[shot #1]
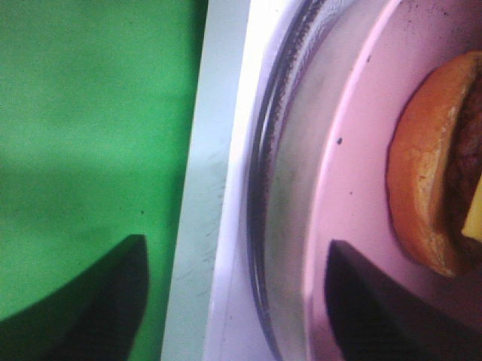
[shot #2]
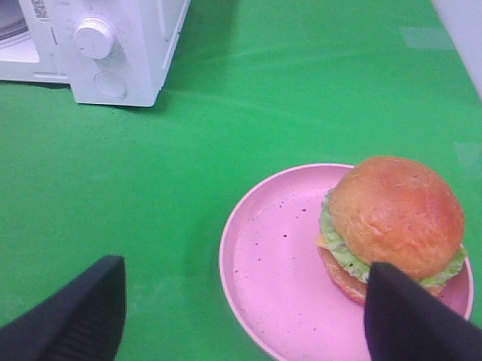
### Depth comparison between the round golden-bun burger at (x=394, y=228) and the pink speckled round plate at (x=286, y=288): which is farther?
The pink speckled round plate.

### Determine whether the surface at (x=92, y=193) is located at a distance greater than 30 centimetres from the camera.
Yes.

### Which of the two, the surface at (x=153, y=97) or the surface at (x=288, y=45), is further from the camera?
The surface at (x=288, y=45).

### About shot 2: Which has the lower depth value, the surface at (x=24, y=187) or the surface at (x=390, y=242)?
The surface at (x=390, y=242).

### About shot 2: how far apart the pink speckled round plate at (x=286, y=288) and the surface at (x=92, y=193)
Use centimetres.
Roughly 21.9 centimetres.

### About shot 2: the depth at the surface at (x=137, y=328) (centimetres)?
Roughly 37.8 centimetres.

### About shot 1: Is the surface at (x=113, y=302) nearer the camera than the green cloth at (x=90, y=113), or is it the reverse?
The surface at (x=113, y=302).

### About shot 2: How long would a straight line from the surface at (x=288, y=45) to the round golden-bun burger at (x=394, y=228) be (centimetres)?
Roughly 38.8 centimetres.

